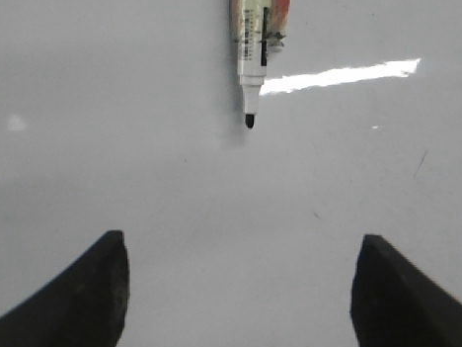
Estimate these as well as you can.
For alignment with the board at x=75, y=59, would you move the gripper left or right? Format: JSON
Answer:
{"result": "left"}
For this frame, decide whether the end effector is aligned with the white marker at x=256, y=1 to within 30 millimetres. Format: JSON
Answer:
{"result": false}
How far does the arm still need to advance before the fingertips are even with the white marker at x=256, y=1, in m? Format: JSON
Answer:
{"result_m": 0.139}
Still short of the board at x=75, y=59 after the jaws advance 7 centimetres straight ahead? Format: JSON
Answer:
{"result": true}
